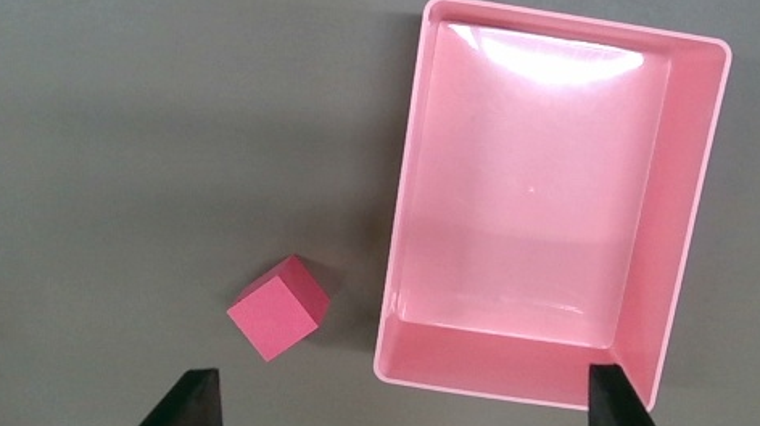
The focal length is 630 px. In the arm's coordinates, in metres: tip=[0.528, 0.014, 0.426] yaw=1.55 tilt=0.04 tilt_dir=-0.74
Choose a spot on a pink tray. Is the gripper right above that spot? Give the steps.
Pink tray: at (556, 155)
Where the gripper would land: (441, 148)
Error right in the picture ≈ 0.108 m
Error up in the picture ≈ -0.007 m
Picture right, in the arm's axes = (cos(yaw), sin(yaw)) = (cos(1.55), sin(1.55)) = (0.021, 1.000)
Picture up, in the arm's axes = (-sin(yaw), cos(yaw)) = (-1.000, 0.021)
Move = error right * picture right + error up * picture up = 0.108 * (0.021, 1.000) + (-0.007) * (-1.000, 0.021) = (0.009, 0.108) m
Target = tip + move = (0.528, 0.014) + (0.009, 0.108) = (0.537, 0.122) m
Length of the move = sqrt(0.009^2 + 0.108^2) = 0.108 m
Lined up (within 0.02 m)? 0.108 >= 0.02, so no
